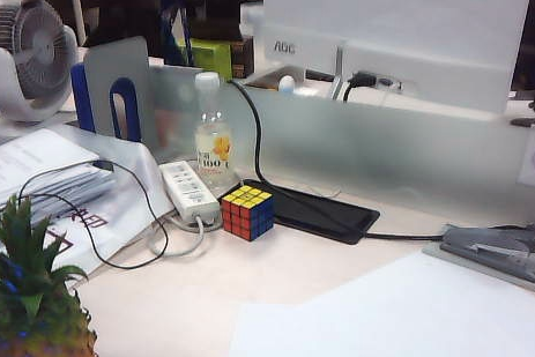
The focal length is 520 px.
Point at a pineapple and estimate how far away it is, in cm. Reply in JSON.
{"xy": [37, 336], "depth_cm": 47.6}
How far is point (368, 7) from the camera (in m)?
0.93
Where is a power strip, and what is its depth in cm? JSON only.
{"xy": [192, 198], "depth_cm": 83.1}
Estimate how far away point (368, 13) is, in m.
0.94
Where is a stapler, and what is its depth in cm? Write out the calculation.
Location: (503, 250)
Edges: (490, 266), (503, 229)
Size in the image = √((503 - 490)² + (266 - 229)²) = 39 px
Physical size ≈ 5.3 cm
Distance = focal length × physical size / size in the image = 520 × 5.3 / 39 = 70.7 cm
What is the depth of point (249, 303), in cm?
67.0
